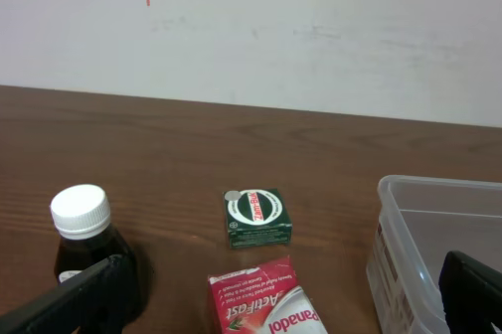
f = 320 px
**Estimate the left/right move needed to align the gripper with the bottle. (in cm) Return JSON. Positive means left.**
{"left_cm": 11.7}

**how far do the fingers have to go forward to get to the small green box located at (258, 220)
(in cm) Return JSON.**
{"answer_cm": 19.0}

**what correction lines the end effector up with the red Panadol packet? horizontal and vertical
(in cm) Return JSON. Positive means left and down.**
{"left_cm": 1.3, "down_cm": 12.8}

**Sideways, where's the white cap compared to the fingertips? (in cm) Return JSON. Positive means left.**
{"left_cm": 12.0}

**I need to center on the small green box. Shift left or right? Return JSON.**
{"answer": "left"}

